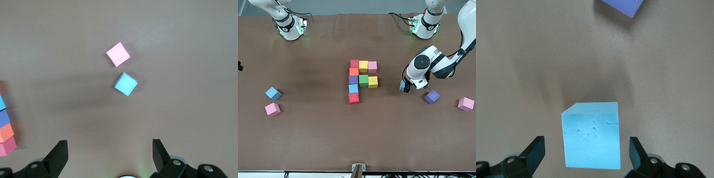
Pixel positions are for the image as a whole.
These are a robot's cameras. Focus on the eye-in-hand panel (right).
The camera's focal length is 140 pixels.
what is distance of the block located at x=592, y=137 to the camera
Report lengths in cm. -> 14.9cm
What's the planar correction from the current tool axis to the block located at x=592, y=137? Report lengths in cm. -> right by 0.6cm and up by 1.5cm
